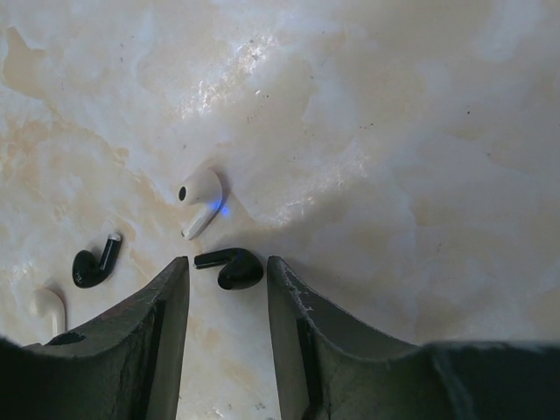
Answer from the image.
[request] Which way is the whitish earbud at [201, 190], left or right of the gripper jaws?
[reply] Left
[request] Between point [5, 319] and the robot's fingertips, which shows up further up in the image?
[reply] The robot's fingertips
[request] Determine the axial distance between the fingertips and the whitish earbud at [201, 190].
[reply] 2.1 cm
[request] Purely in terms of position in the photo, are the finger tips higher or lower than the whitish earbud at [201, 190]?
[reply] Lower
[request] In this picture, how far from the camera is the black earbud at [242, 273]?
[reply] 14.8 cm
